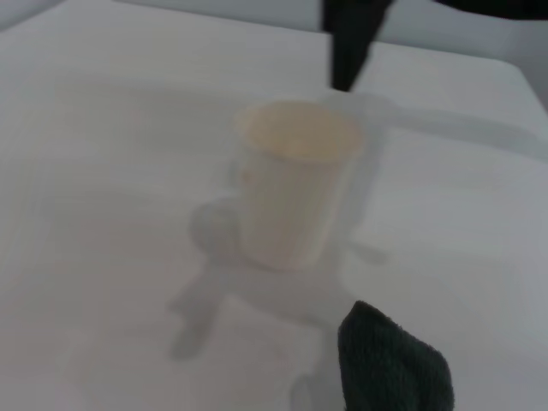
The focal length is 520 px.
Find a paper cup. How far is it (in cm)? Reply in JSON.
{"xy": [295, 184], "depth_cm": 27.2}
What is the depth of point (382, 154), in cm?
44.8
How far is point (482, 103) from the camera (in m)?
0.573
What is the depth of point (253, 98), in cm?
50.9
